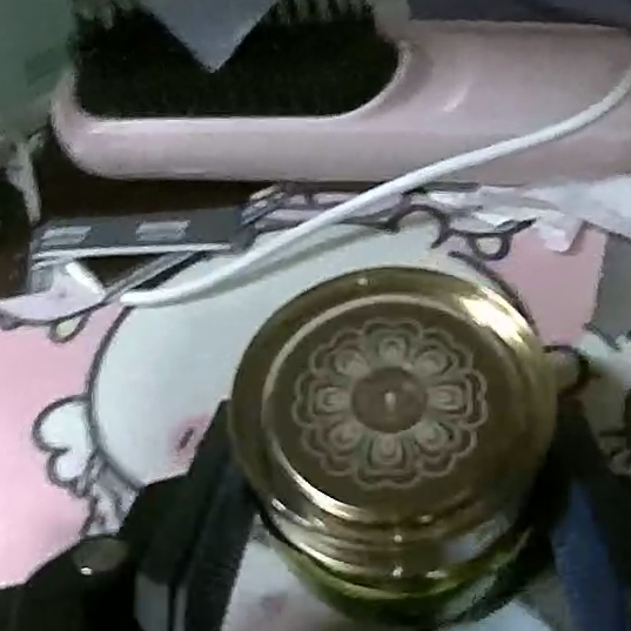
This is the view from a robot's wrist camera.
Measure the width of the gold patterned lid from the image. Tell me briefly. Close to 0.042 meters.
